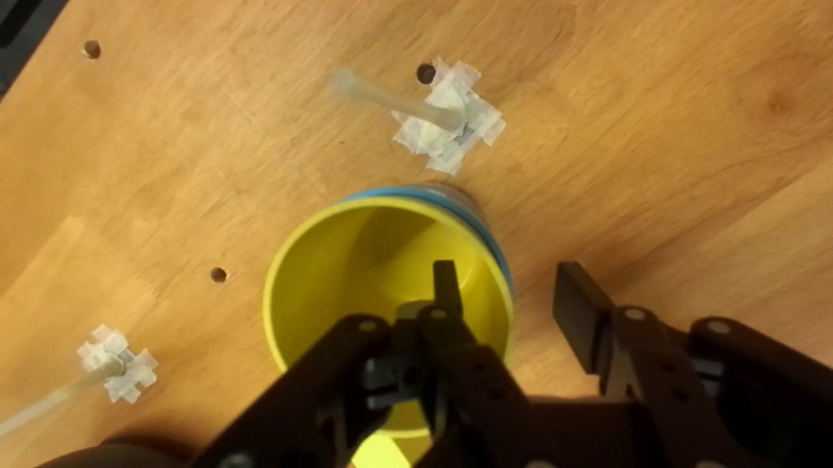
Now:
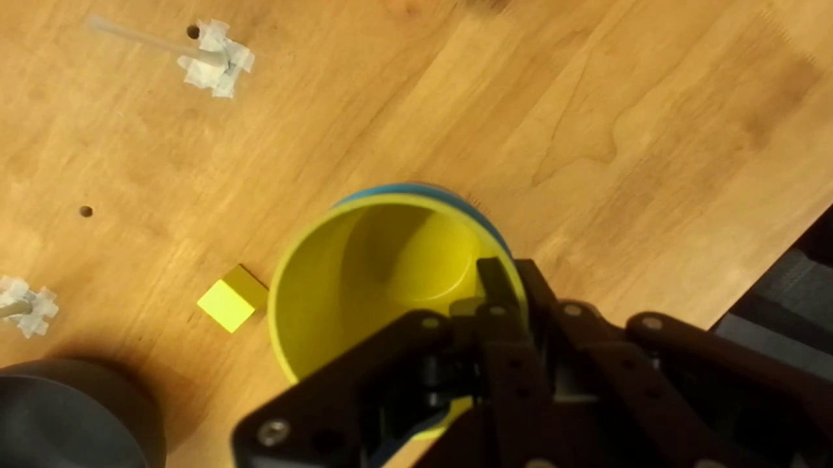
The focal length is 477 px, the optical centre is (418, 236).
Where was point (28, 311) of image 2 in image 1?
[122, 373]
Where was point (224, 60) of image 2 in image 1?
[459, 123]
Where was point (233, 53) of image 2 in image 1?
[475, 115]
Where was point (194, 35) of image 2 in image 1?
[425, 78]
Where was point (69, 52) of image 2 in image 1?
[248, 68]
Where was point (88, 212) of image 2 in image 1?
[221, 276]
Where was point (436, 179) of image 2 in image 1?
hidden
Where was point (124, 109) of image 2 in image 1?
[301, 158]
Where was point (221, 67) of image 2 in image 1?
[452, 132]
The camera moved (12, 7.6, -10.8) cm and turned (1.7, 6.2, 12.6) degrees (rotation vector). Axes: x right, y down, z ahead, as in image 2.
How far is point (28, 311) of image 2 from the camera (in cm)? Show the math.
In image 1: (122, 373)
Lens distortion: small
Corrected for the turn = (122, 373) rotated by (-1.7, -6.2, -12.6) degrees = (85, 472)
Disparity in y = 472 - 311 = 161 px
Pixels from centre = 472 - 236 = 236 px
Depth = (focal length · move down - pixels from centre · move ahead) / disparity = (477 · 7.6 - 236 · (-10.8)) / 161 = (3625.2 - (-2548.8)) / 161 = 6174 / 161 = 38.3 cm
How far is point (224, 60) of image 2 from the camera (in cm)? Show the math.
In image 1: (459, 123)
Lens distortion: small
Corrected for the turn = (459, 123) rotated by (-1.7, -6.2, -12.6) degrees = (384, 137)
Disparity in x = 384 - 224 = 160 px
Pixels from centre = 384 - 418 = -34 px
Depth = (focal length · move right - pixels from centre · move ahead) / disparity = (477 · 12 - (-34) · (-10.8)) / 160 = (5724 - 367.2) / 160 = 5356.8 / 160 = 33.5 cm
